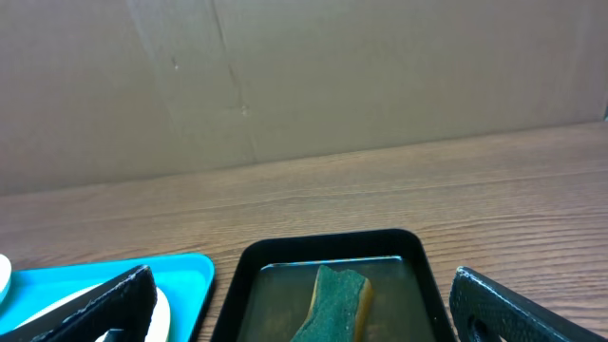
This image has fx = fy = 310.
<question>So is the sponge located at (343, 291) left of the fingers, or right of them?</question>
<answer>right</answer>
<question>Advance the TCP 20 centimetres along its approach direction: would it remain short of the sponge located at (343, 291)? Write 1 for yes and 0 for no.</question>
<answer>0</answer>
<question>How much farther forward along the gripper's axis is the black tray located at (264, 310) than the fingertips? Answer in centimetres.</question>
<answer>~15.1 centimetres</answer>
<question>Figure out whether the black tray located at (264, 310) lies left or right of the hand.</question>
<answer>left</answer>
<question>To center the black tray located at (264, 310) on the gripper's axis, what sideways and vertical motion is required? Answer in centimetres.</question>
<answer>left 3.8 centimetres, then down 18.6 centimetres</answer>
